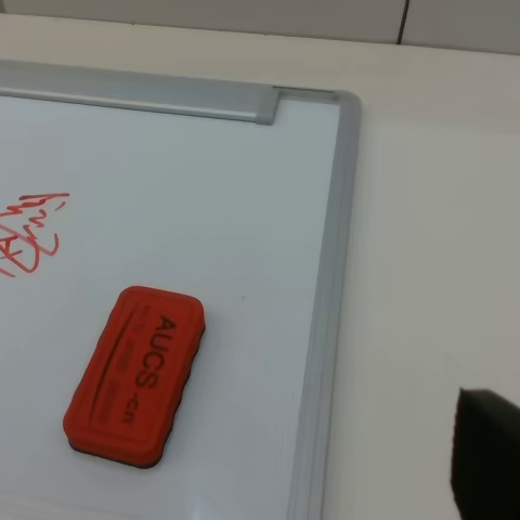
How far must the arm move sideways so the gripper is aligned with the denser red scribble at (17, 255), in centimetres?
It's 13.7 centimetres left.

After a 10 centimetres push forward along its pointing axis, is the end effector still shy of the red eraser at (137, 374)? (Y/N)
Y

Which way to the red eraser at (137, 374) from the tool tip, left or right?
Left, I think.

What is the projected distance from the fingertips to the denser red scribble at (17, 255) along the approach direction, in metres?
0.351 metres from the fingertips.

